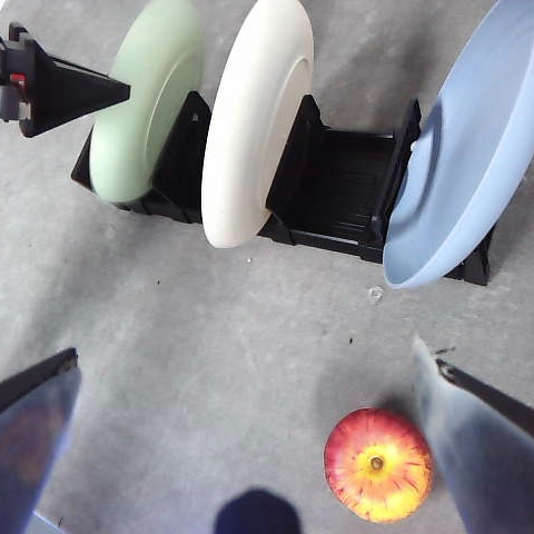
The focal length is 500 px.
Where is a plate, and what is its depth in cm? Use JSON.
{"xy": [265, 86], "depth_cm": 31.4}
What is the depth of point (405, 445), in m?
0.32
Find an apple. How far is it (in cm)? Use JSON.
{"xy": [378, 456], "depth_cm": 32.3}
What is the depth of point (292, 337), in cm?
43.8
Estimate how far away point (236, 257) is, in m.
0.49
